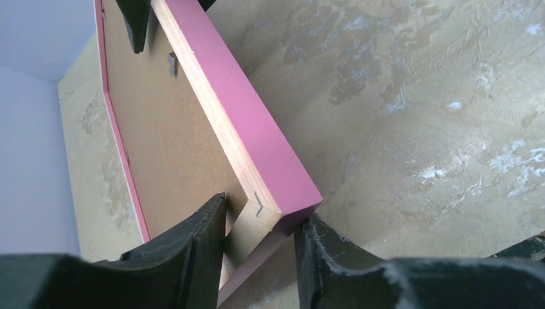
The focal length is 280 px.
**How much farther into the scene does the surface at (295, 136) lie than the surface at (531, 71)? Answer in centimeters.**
9.5cm

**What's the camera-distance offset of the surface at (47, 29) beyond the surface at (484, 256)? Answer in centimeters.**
38.4cm

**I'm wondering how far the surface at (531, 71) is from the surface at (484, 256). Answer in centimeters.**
14.4cm

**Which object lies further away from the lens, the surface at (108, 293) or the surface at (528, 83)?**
the surface at (528, 83)

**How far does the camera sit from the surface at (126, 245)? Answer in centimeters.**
42.2cm

